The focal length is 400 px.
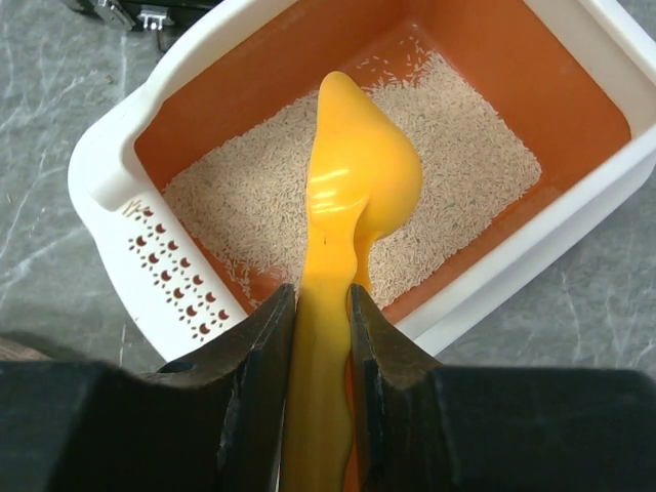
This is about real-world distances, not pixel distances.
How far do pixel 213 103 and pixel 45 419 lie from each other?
32.9cm

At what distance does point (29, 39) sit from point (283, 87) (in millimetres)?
299

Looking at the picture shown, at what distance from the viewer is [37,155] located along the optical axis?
16.46 inches

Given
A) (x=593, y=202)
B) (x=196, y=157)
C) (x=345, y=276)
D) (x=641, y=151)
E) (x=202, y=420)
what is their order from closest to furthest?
(x=202, y=420)
(x=345, y=276)
(x=641, y=151)
(x=593, y=202)
(x=196, y=157)

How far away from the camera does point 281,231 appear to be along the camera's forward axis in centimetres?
39.9

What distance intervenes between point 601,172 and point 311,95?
0.270 m

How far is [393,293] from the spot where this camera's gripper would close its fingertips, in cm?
23.6

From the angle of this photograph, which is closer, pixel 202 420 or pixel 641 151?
pixel 202 420

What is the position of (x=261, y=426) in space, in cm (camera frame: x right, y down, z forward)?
(-1.6, 4.0, 8.7)

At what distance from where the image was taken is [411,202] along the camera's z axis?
168 millimetres

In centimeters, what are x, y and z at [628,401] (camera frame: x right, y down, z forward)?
(2.3, 1.2, 3.2)

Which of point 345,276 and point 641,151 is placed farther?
point 641,151

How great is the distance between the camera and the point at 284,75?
35.9 centimetres

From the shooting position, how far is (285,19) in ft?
0.990

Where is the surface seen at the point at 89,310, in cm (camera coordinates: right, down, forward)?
(-24.7, 6.6, 40.1)

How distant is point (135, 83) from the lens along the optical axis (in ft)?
1.388

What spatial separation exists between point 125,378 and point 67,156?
0.471m

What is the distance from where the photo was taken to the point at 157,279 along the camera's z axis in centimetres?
29.1

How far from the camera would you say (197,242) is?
1.287 ft

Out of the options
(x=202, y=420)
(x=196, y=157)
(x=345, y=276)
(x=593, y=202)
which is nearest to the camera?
(x=202, y=420)

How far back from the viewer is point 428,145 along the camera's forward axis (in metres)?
0.394

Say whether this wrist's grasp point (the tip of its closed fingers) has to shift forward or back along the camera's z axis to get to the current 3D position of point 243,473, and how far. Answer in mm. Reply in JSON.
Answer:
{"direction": "back", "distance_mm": 75}

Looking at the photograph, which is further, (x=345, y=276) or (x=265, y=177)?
(x=265, y=177)

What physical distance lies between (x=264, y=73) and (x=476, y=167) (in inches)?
8.50

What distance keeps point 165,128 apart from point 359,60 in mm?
208

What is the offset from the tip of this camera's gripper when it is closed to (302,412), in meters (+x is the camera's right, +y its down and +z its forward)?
(-0.004, 0.030, -0.034)

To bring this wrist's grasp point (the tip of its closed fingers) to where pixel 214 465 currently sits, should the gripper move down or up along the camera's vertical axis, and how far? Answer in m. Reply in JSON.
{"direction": "down", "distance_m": 0.017}
